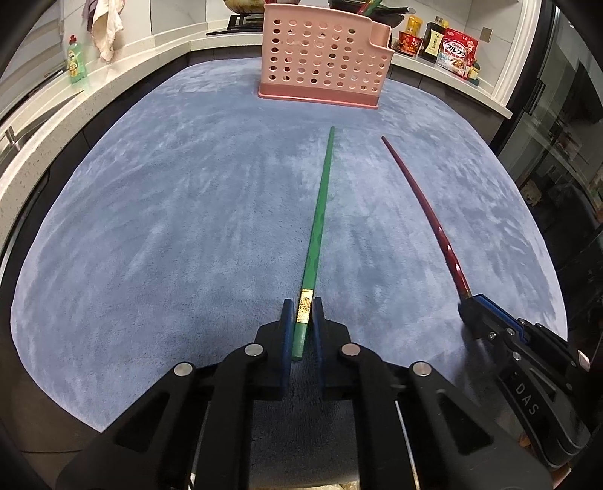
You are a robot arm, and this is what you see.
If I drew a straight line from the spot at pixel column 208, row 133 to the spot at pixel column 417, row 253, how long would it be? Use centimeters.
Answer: 23.3
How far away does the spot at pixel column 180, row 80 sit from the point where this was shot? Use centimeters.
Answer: 32.8
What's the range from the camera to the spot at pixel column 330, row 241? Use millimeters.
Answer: 159
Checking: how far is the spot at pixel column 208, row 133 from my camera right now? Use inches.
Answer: 8.4
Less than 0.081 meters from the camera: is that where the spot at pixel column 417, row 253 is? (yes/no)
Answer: No.
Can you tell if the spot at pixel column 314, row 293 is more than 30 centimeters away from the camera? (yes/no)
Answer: No.
